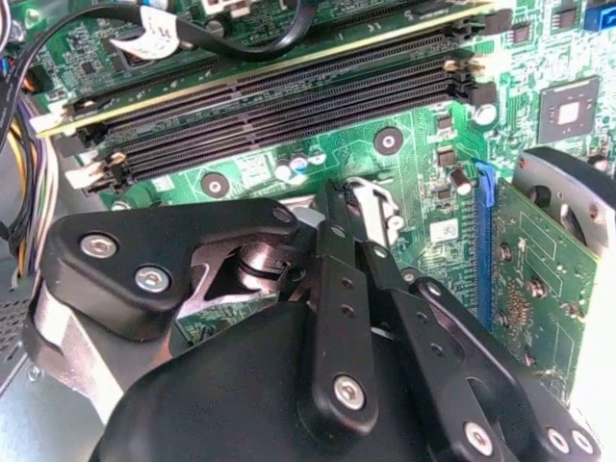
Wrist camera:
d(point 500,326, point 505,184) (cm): 8.0
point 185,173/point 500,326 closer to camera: point 185,173
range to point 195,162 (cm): 15.0
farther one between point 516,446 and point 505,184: point 505,184
